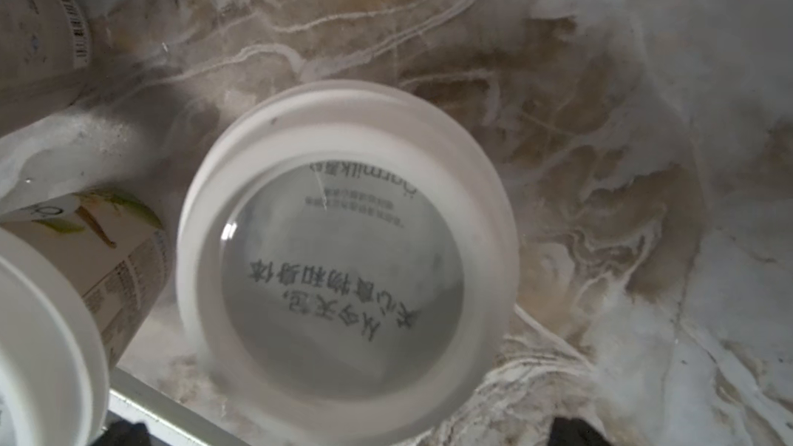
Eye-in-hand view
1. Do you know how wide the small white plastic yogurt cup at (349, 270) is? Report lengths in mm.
Approximately 66 mm
